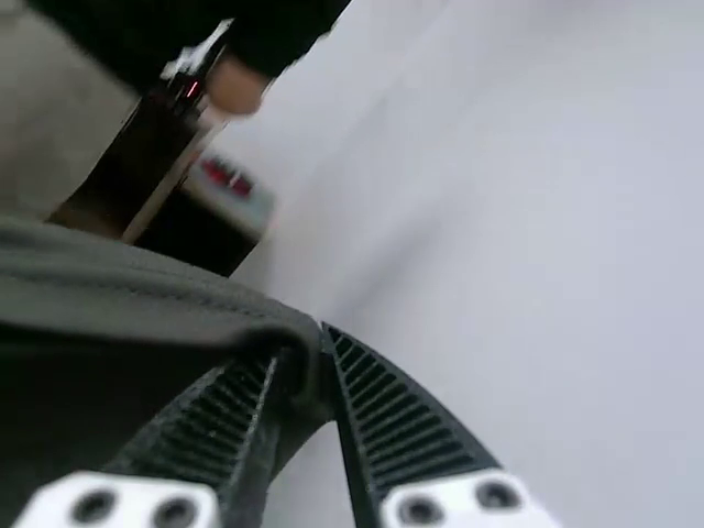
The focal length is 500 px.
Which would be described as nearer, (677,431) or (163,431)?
(163,431)

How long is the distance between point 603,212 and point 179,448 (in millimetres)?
573

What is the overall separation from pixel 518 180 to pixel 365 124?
0.577 metres

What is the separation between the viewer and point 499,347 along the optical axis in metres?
0.562

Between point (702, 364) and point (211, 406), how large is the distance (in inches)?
17.48

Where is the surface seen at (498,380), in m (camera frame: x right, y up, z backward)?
(0.166, -0.133, -0.540)

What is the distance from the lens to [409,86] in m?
1.122

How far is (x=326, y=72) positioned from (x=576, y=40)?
758 millimetres

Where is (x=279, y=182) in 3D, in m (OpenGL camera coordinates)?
(-0.183, 0.209, -1.394)

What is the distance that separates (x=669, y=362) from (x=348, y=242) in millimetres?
598

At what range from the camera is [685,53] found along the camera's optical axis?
59.5cm

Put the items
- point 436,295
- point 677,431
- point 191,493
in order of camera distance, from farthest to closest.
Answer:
point 436,295 > point 677,431 > point 191,493

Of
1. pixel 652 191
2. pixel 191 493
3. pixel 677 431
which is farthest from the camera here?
pixel 652 191

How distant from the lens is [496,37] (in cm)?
94.0

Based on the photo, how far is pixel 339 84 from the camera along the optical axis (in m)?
1.341

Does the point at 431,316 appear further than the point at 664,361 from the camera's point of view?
Yes

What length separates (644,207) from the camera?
0.524 meters

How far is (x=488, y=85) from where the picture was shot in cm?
87.6

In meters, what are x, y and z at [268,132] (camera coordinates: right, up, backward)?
(-0.221, 0.360, -1.446)

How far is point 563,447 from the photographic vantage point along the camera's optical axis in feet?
1.482

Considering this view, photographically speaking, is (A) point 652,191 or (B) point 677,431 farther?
(A) point 652,191

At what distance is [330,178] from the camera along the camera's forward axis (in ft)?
3.817

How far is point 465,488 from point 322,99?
1.370 meters
